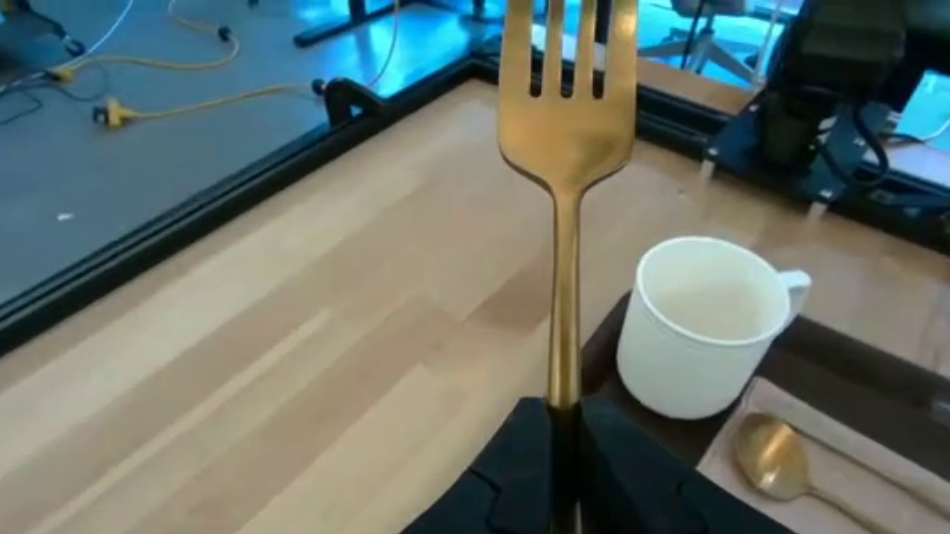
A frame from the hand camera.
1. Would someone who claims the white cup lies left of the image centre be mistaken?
yes
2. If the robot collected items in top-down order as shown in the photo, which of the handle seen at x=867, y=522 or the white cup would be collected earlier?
the white cup
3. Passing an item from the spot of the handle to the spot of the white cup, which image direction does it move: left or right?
left
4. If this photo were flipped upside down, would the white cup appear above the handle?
no
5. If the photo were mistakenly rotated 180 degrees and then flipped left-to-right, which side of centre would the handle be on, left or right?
right
